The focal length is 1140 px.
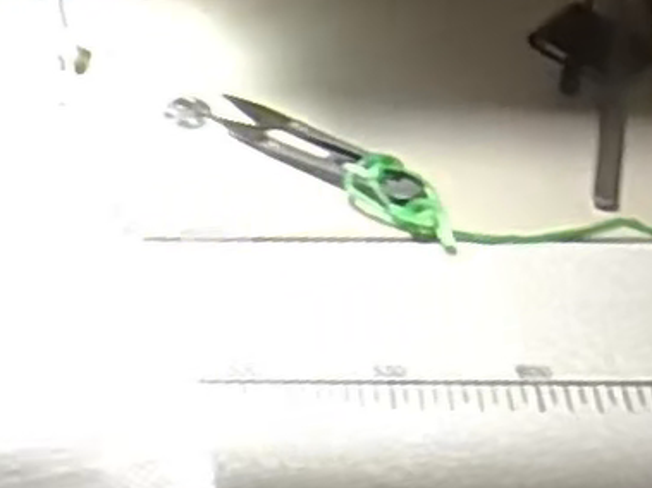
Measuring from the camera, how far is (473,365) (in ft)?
1.295

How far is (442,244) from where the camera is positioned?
0.431 meters

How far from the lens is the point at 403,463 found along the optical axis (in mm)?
375

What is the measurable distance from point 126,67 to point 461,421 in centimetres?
21.5

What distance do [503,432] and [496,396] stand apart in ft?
0.043

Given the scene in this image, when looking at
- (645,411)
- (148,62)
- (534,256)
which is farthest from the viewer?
(148,62)

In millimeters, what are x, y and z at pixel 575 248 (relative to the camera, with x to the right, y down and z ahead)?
(93, 2, 431)

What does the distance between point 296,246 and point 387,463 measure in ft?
0.311

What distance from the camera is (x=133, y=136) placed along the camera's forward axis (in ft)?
1.521

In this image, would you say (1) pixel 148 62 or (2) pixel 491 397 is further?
(1) pixel 148 62

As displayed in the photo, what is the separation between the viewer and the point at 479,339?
40.4 cm

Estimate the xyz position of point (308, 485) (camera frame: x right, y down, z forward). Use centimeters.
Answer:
(-0.6, 7.9, 37.1)

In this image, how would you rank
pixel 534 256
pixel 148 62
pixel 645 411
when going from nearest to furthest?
pixel 645 411 → pixel 534 256 → pixel 148 62

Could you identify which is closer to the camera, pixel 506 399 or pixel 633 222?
pixel 506 399

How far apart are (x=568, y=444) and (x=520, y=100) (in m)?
0.170

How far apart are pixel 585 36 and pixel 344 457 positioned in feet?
0.754

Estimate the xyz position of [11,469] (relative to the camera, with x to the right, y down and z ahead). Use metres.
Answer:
(-0.102, 0.073, 0.362)

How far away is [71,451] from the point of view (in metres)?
0.363

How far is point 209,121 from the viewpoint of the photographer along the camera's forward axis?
1.547 feet

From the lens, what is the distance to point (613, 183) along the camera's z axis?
0.455 m

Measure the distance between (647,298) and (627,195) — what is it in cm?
5.3

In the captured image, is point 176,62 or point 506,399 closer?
point 506,399

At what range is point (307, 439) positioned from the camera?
37.7 cm
